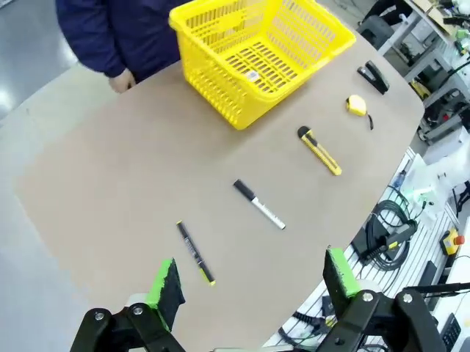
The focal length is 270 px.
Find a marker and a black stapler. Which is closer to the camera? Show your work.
Marker: pixel (240, 186), depth ≈ 53.4 cm
Black stapler: pixel (369, 72), depth ≈ 74.9 cm
Compare the depths: 53.4 < 74.9
Closer: marker
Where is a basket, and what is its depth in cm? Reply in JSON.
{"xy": [248, 51], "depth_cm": 66.0}
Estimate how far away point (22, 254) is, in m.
1.085
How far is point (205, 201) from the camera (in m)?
0.517
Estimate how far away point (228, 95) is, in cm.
47.9
